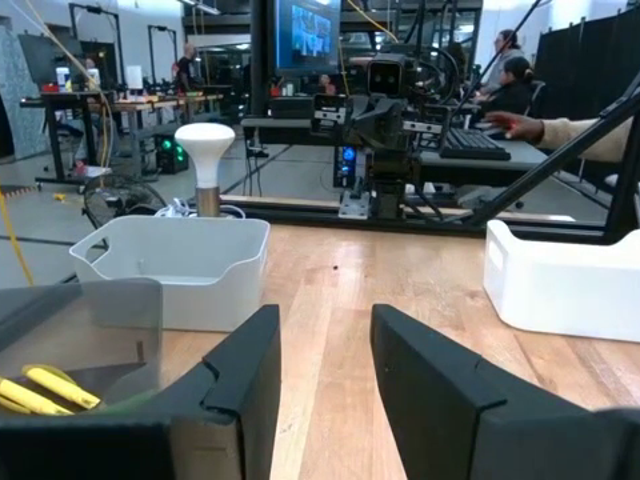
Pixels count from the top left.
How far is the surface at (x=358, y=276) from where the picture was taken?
About 577 millimetres
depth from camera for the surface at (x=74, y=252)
About 412 millimetres
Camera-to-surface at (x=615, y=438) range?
About 39 millimetres
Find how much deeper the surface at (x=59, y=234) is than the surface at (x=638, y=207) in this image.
About 1982 millimetres
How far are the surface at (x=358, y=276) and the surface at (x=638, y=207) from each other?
About 450 millimetres
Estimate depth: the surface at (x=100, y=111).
About 3470 millimetres
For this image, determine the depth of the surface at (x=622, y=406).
About 362 millimetres
